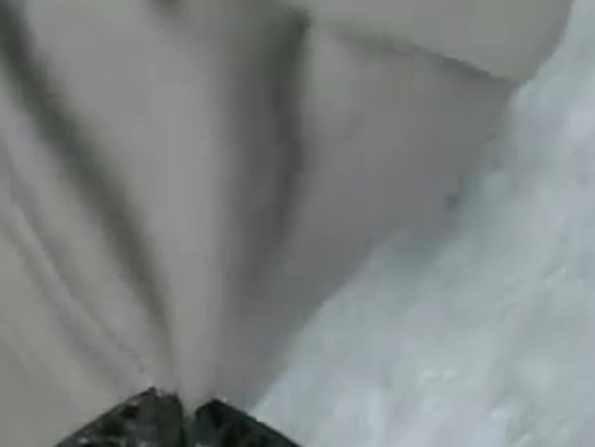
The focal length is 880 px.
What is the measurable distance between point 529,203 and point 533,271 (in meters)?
0.020

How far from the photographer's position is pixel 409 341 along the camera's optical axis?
0.832 feet

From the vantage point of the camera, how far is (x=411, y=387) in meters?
0.257

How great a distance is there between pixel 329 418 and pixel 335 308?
3.4 cm

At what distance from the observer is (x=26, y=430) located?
8.81 inches

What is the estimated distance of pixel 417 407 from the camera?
258 millimetres

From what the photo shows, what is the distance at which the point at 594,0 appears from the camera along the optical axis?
0.240 meters

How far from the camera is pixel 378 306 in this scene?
9.84 inches

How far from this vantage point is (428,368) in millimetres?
256

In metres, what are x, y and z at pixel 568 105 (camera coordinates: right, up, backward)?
(0.072, 0.031, -0.245)

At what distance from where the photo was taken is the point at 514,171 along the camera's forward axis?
0.247 meters

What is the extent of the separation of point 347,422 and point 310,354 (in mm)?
24

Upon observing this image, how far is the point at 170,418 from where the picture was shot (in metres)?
0.125

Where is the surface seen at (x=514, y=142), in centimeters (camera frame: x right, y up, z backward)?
(5.8, 2.2, -24.6)

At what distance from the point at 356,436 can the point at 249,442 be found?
141 mm

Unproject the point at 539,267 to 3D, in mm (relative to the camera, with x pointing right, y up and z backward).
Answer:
(68, -13, -254)
